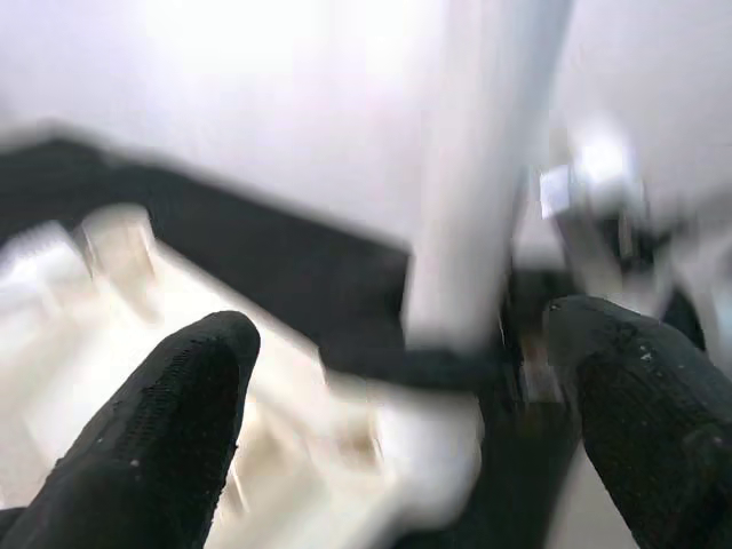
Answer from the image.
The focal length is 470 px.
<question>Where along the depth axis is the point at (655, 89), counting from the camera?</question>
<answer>about 352 millimetres</answer>
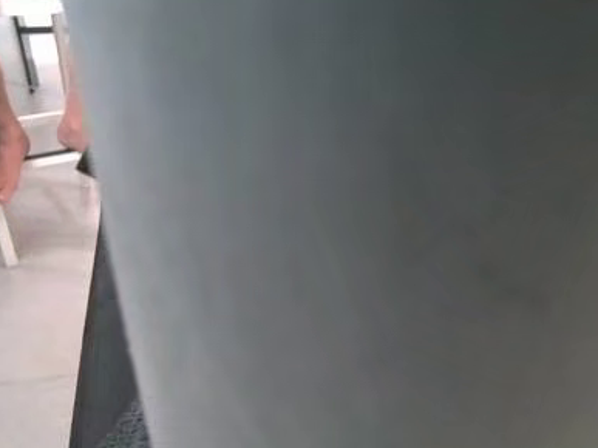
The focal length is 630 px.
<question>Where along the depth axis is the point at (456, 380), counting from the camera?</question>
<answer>about 45 millimetres</answer>
